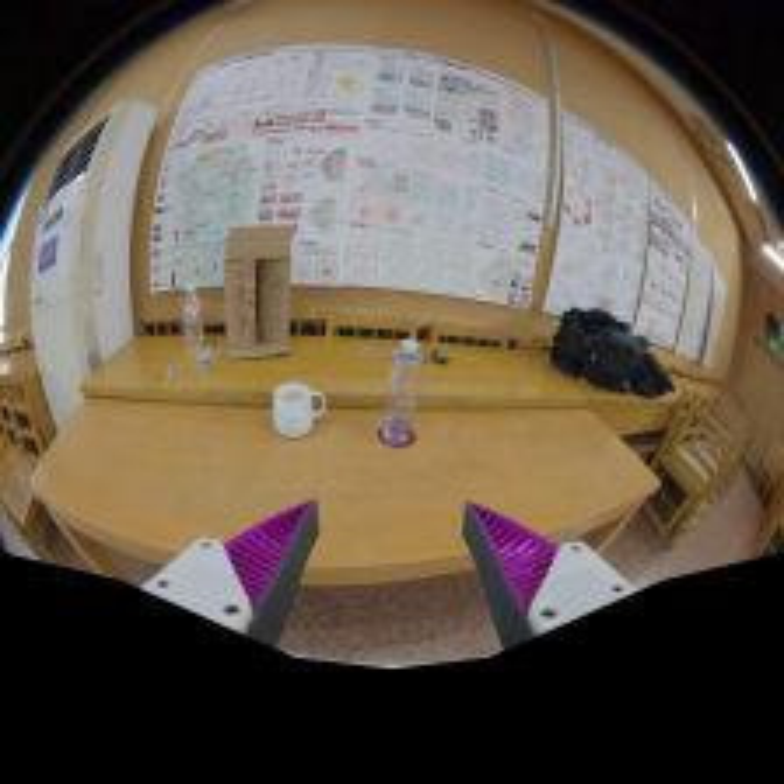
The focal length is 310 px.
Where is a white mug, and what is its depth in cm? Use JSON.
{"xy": [292, 404], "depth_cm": 61.1}
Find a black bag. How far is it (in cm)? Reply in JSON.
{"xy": [596, 348], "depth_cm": 100.2}
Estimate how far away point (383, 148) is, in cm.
86.0
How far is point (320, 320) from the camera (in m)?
1.157
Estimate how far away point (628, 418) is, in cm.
109.4
